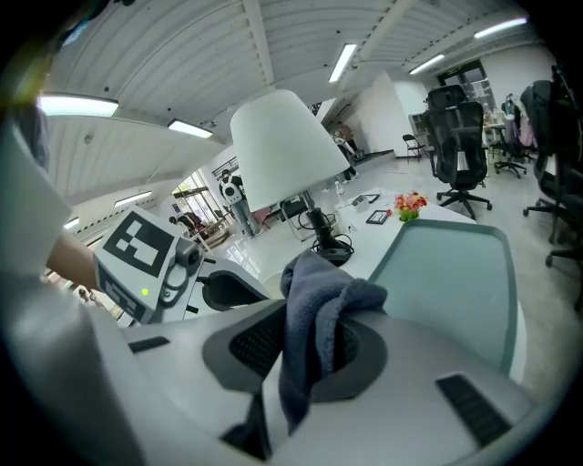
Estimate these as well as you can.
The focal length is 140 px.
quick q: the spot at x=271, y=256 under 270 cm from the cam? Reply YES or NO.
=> YES.
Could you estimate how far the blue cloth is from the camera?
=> About 8.1 cm.
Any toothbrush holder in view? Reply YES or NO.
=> NO.
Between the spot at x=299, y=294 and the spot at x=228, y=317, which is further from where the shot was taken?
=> The spot at x=299, y=294.
